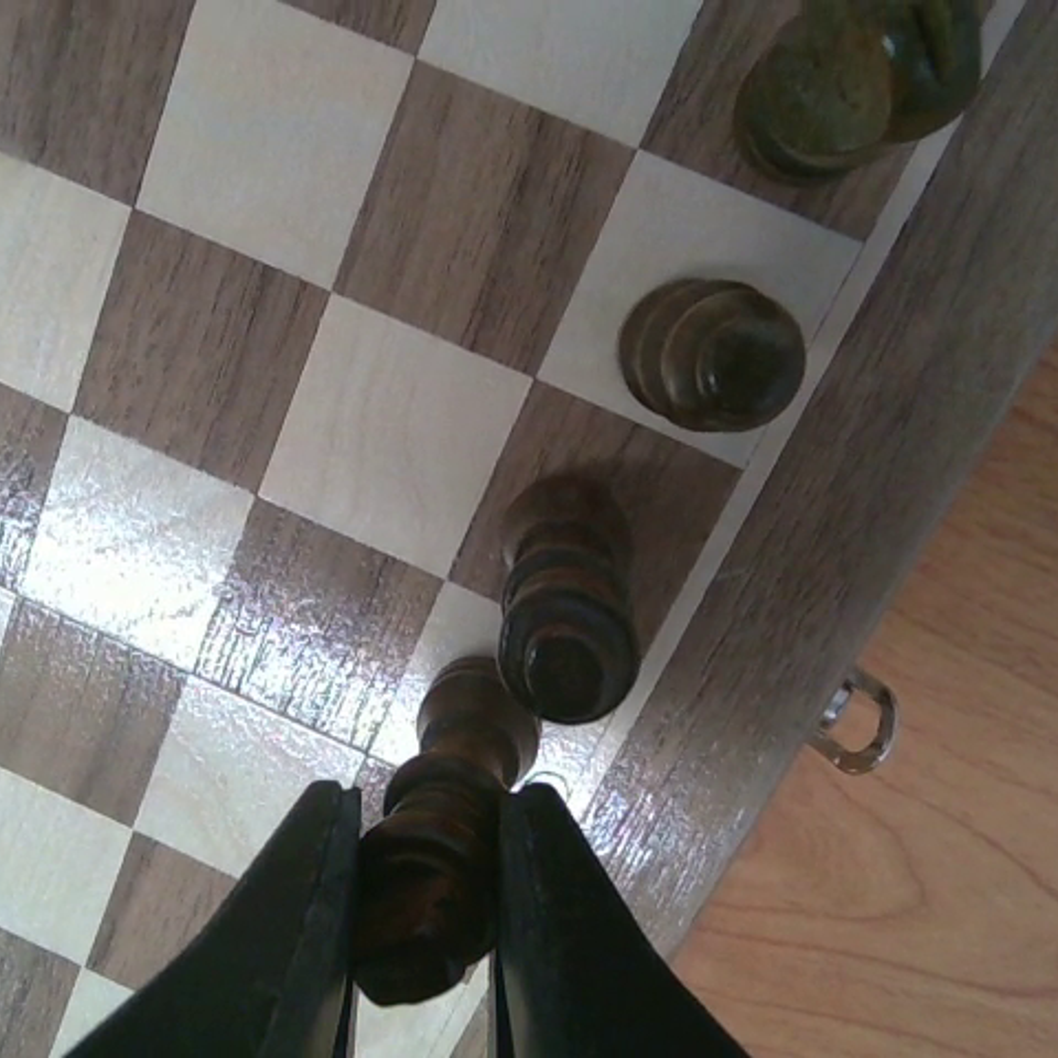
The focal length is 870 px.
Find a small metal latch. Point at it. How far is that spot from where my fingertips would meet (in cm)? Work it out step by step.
Where the fingertips would meet: pixel (433, 833), depth ≈ 9.5 cm
Small metal latch: pixel (856, 761), depth ≈ 12.5 cm
Forward = object depth - fingertip depth = 12.5 - 9.5 = 3.0 cm
Right of the fingertips ≈ 6.2 cm
Down from the fingertips ≈ 0.0 cm
Straight-line distance = sqrt(forward^2 + right^2 + down^2) = sqrt(3.0^2 + 6.2^2 + 0.0^2) = 6.9 cm
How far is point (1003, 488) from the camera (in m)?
0.131
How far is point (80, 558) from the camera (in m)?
0.130
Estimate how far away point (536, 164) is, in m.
0.108
